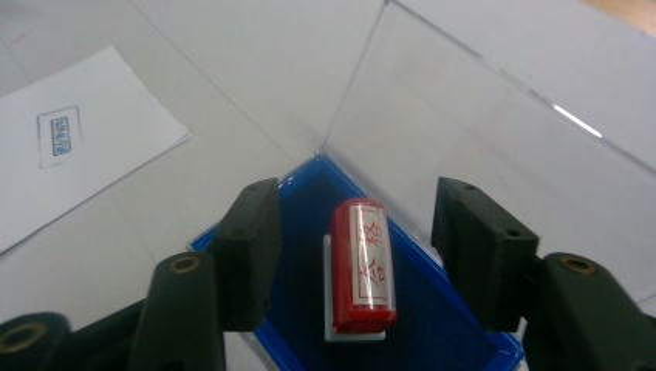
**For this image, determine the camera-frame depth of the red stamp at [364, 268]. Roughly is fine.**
13 cm

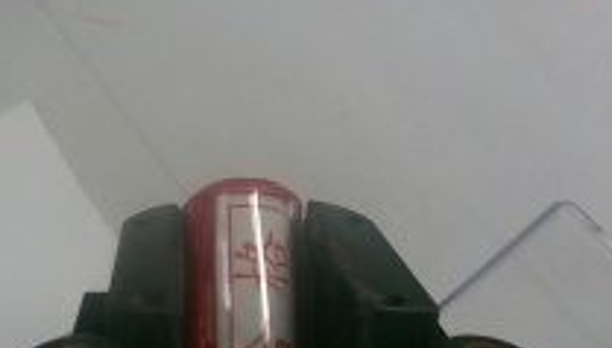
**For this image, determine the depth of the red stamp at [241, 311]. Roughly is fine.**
9 cm

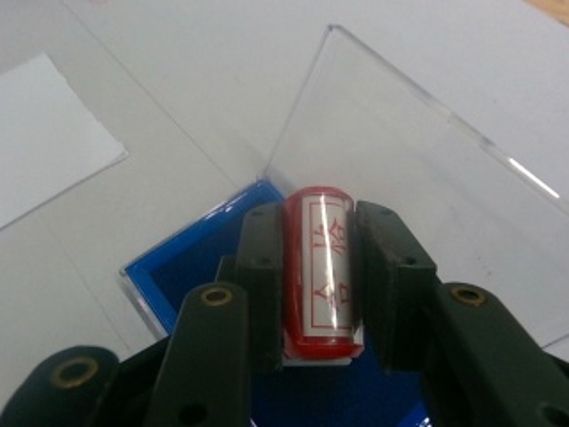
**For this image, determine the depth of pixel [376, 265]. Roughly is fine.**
8 cm

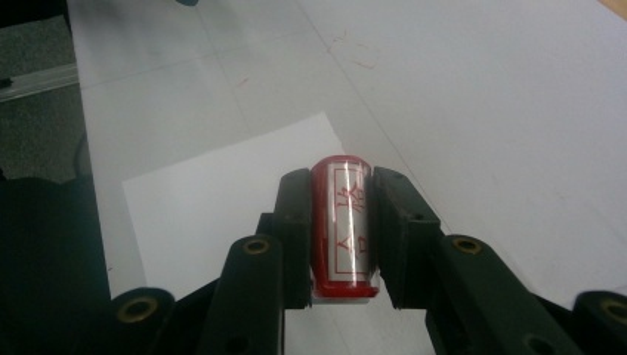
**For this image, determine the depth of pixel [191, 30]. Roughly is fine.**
28 cm

